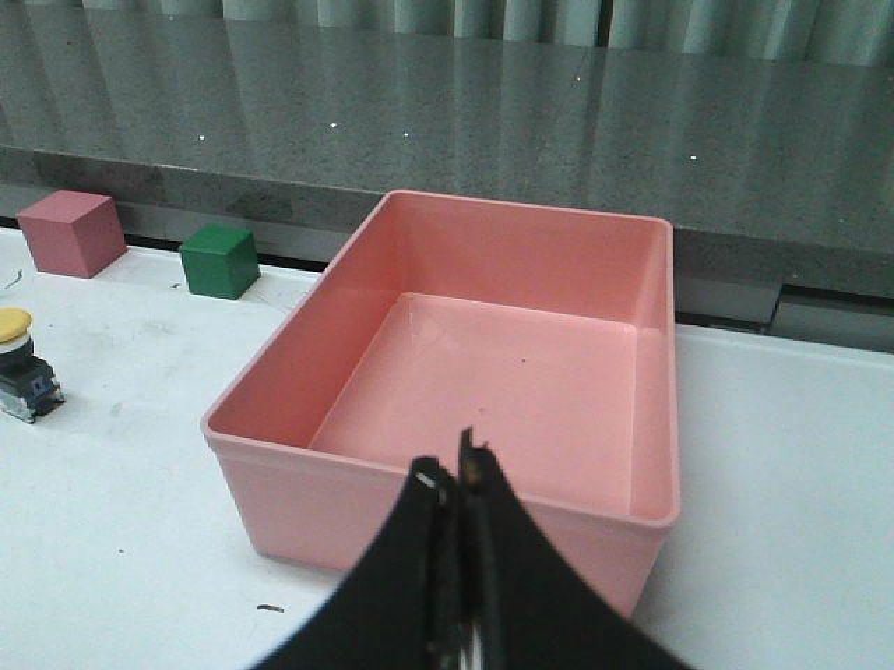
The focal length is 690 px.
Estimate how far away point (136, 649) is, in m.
0.362
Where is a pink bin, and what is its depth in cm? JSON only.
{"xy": [517, 321], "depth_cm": 60.7}
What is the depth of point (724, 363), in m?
0.566
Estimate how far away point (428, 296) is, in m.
0.637
